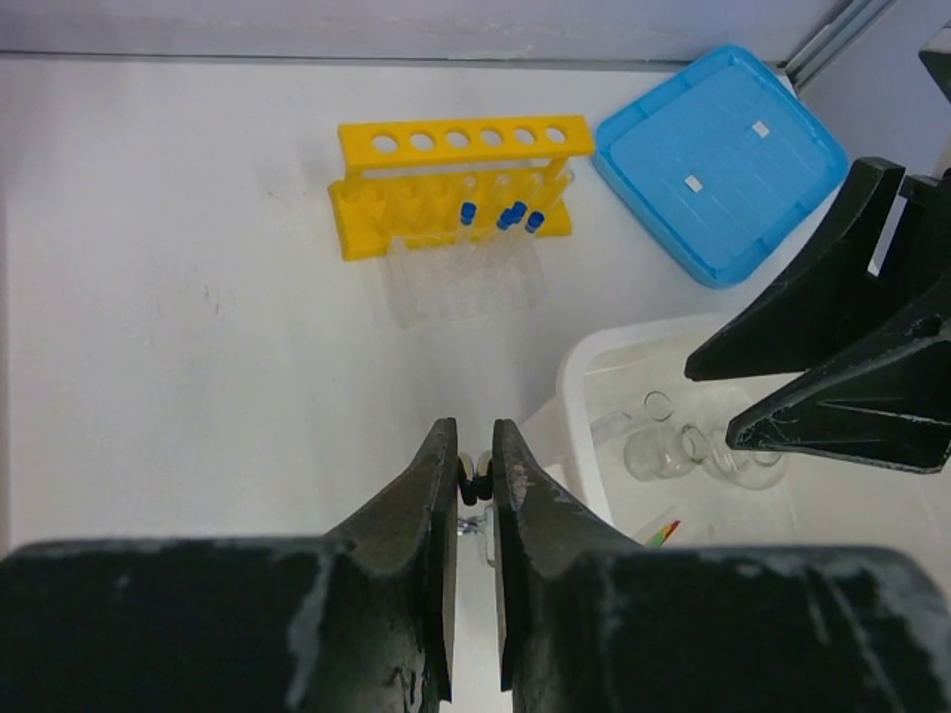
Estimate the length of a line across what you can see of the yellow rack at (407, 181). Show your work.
Real size ≈ 21.9 cm
Opposite edges: (330, 193), (569, 181)
Size in pixels = √((569 − 330)² + (193 − 181)²) = 239 px
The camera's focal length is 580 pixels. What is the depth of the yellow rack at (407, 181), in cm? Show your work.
Distance from the camera = focal length × real size / size in pixels = 580 × 21.9 / 239 = 53.1 cm
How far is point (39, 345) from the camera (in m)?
0.432
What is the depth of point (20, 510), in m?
0.397
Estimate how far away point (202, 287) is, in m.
0.482
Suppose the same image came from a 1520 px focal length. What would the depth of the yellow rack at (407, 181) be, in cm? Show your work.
Distance from the camera = focal length × real size / size in pixels = 1520 × 21.9 / 239 = 139.3 cm
